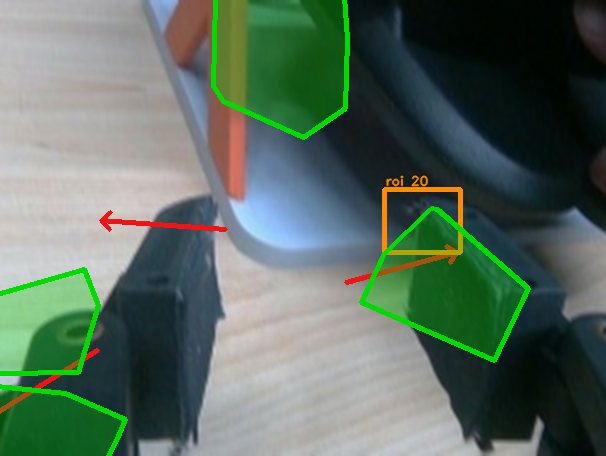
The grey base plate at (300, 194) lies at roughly 10 inches from the camera.
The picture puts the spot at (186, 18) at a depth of 11 inches.
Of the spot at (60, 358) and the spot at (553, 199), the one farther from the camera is the spot at (553, 199).
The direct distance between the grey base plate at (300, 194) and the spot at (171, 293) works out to 7 inches.
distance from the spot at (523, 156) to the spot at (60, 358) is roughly 6 inches
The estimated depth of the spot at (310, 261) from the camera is 9 inches.
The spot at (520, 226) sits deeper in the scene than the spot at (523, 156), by 4 inches.
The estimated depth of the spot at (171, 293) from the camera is 3 inches.
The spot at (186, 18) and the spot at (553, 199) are 8 inches apart.
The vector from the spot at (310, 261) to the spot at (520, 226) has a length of 5 inches.
